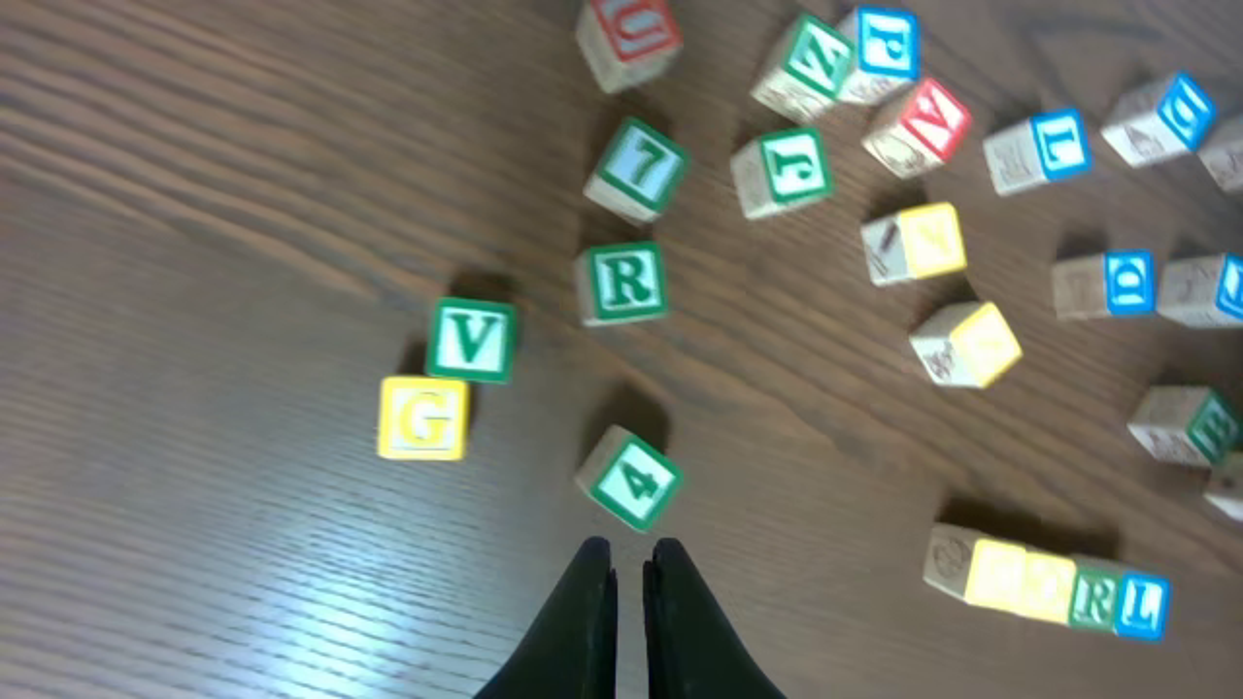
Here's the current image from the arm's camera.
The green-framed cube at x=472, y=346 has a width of 3.2 centimetres.
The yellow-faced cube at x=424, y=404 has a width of 3.2 centimetres.
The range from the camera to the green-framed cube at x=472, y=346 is 24.0 centimetres.
